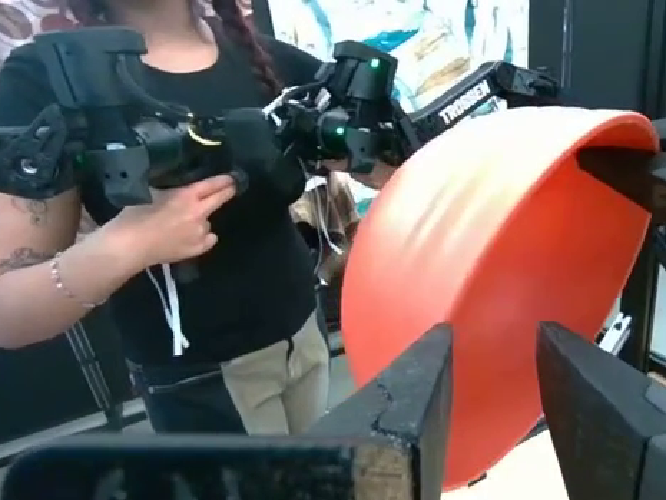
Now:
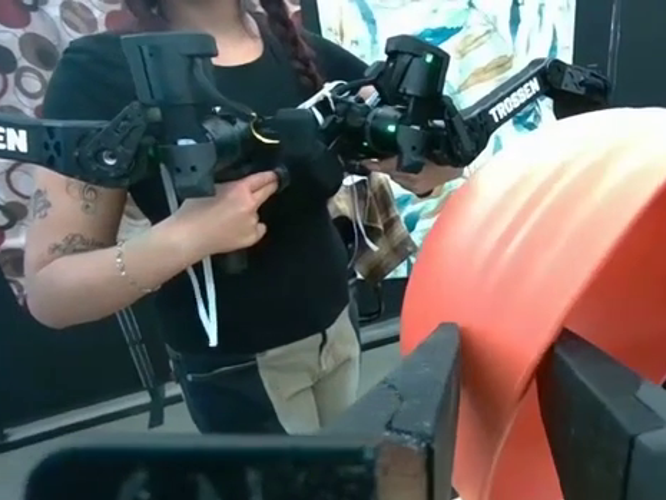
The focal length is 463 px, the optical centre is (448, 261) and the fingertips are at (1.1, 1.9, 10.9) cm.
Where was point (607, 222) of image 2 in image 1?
[498, 209]
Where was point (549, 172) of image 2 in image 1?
[454, 168]
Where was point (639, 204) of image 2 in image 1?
[523, 191]
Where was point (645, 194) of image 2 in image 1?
[529, 183]
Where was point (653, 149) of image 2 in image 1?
[538, 144]
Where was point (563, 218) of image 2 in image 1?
[463, 207]
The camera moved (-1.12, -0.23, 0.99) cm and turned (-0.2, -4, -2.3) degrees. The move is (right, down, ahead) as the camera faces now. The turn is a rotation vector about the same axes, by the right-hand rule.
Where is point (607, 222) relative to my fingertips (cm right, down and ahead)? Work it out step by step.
Match in image 1: (498, 209)
Lens distortion: small
Without the rotation = (498, 209) rotated by (0.2, 4, 2.3) degrees = (533, 210)
Disparity in x = 533 − 607 = -74 px
Pixels from centre = 533 − 448 = 85 px
Depth = (focal length × move right − pixels from centre × move ahead) / disparity = (463 × (-1.12) − 85 × 0.99) / (-74) = (-518.56 − 84.15) / (-74) = -602.71 / (-74) = 8.1 cm
Right of the camera = (x − centre x) × depth / focal length = (607 − 448) × 8.1 / 463 = 2.8 cm
Down from the camera = (y − centre y) × depth / focal length = (222 − 261) × 8.1 / 463 = -0.7 cm
Offset = (right, down, depth) − fingertips = (2.8, -0.7, 8.1) − (1.1, 1.9, 10.9) = (1.7, -2.6, -2.8) cm
Between the fingers? no
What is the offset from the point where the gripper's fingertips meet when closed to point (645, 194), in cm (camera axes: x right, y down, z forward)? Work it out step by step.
Match in image 1: (529, 183)
Lens distortion: small
Without the rotation = (529, 183) rotated by (0.2, 4, 2.3) degrees = (566, 184)
Disparity in x = 566 − 645 = -79 px
Pixels from centre = 566 − 448 = 118 px
Depth = (focal length × move right − pixels from centre × move ahead) / disparity = (463 × (-1.12) − 118 × 0.99) / (-79) = (-518.56 − 116.82) / (-79) = -635.38 / (-79) = 8.0 cm
Right of the camera = (x − centre x) × depth / focal length = (645 − 448) × 8.0 / 463 = 3.4 cm
Down from the camera = (y − centre y) × depth / focal length = (194 − 261) × 8.0 / 463 = -1.2 cm
Offset = (right, down, depth) − fingertips = (3.4, -1.2, 8.0) − (1.1, 1.9, 10.9) = (2.3, -3.1, -2.9) cm
Between the fingers? no
